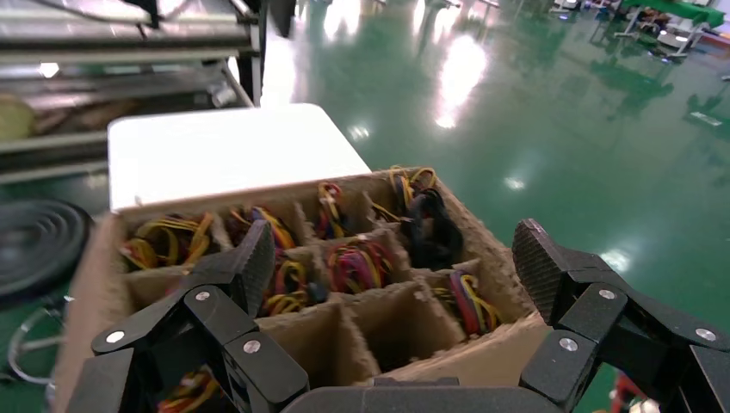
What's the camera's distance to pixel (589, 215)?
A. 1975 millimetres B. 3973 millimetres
A
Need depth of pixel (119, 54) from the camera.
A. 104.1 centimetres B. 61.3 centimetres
A
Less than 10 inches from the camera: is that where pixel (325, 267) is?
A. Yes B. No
B
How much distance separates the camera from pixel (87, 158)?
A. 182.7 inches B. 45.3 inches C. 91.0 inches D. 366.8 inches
B
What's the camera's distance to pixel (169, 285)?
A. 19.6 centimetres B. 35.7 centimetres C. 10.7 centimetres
B
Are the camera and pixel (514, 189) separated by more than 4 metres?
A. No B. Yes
A
